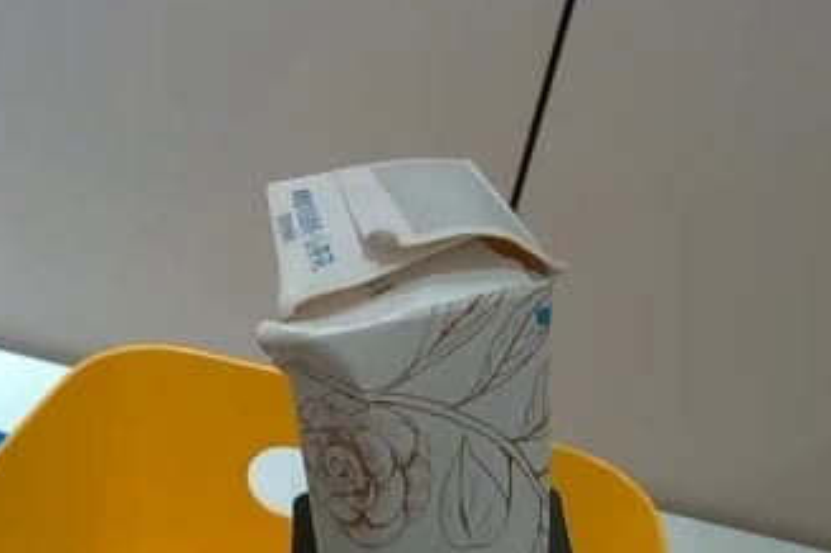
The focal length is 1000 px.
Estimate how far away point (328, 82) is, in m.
0.454
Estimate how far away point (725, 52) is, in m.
0.427
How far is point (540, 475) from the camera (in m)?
0.138
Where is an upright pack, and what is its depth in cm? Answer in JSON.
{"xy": [416, 445], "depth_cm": 12.7}
